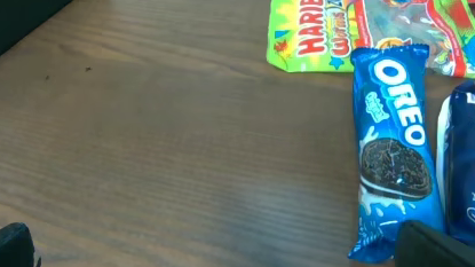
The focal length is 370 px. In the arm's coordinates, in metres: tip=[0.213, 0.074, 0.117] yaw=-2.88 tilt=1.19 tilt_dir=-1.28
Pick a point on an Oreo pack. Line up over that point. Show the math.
Oreo pack: pixel (398, 190)
Where the gripper would land: below the picture
Error right in the picture ≈ 0.094 m
Error up in the picture ≈ 0.067 m
Picture right, in the arm's axes = (cos(yaw), sin(yaw)) = (cos(-2.88), sin(-2.88)) = (-0.966, -0.259)
Picture up, in the arm's axes = (-sin(yaw), cos(yaw)) = (0.259, -0.966)
Move = error right × picture right + error up × picture up = 0.094 × (-0.966, -0.259) + 0.067 × (0.259, -0.966) = (-0.073, -0.089) m
Target = tip + move = (0.213, 0.074) + (-0.073, -0.089) = (0.140, -0.015) m
Length of the move = √((-0.073)² + (-0.089)²) = 0.115 m
Lined up before moving (within 0.02 m)? 0.115 ≥ 0.02, so no
